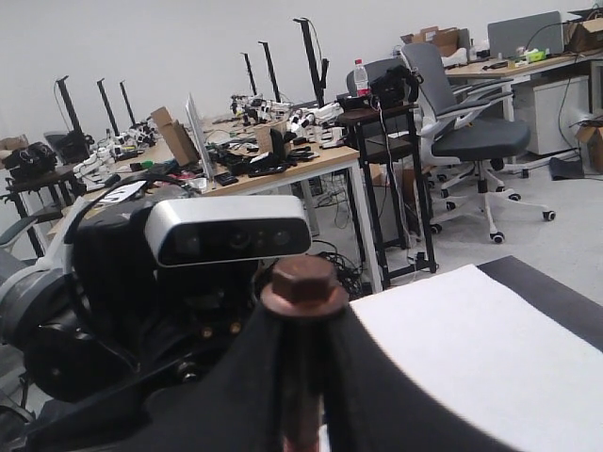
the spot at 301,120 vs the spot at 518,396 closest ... the spot at 518,396
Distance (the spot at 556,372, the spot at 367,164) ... 1.59 m
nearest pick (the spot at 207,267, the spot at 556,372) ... the spot at 207,267
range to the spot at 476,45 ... 4.22 m
